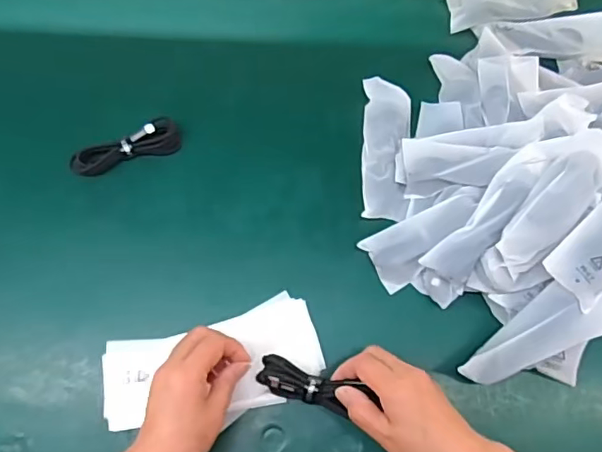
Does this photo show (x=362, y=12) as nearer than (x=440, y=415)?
No

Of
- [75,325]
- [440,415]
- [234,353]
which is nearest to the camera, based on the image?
[440,415]

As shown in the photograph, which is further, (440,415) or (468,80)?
(468,80)

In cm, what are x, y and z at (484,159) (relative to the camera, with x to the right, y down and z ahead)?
(17.9, -6.4, 52.3)

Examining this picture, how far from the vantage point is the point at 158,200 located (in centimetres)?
56.9

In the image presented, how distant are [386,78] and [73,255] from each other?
14.86 inches

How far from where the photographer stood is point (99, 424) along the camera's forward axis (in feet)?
1.62

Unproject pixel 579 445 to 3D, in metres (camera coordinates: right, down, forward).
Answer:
(0.261, 0.206, 0.504)

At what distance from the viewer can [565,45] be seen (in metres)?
0.60

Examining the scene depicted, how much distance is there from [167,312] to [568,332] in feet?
1.24

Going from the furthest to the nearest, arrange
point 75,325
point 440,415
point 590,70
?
point 590,70 > point 75,325 > point 440,415

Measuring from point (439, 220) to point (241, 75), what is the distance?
27.0 centimetres

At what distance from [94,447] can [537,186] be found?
0.47 metres

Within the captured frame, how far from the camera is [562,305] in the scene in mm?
471

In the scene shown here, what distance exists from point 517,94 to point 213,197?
1.100ft

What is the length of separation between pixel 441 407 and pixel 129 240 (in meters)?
0.34

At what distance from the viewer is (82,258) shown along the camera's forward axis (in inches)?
21.33

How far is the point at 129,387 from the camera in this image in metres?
0.50

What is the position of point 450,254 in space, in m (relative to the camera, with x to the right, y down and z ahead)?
(0.142, 0.027, 0.508)

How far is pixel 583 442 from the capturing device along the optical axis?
505 millimetres

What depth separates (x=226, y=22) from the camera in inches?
24.76

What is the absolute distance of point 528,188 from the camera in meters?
0.49

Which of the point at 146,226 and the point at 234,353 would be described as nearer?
the point at 234,353
